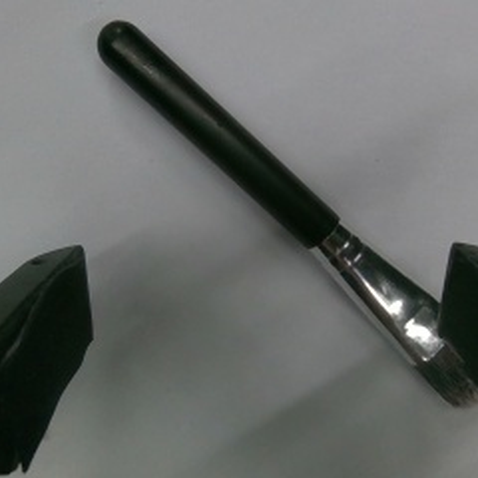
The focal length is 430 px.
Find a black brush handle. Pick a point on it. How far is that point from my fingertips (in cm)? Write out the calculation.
Where the fingertips would meet: at (260, 268), depth ≈ 11.4 cm
Black brush handle: at (134, 56), depth ≈ 10.3 cm
Ahead = object depth − fingertip depth = 10.3 − 11.4 = -1.1 cm
Right of the fingertips ≈ -3.1 cm
Down from the fingertips ≈ -5.1 cm
Total distance = √(ahead² + right² + down²) = √((-1.1)² + (-3.1)² + (-5.1)²) = 6.1 cm
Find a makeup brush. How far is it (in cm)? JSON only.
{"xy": [397, 303], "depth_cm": 11.6}
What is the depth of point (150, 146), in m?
0.115
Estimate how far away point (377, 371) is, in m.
0.126
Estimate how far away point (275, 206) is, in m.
0.110
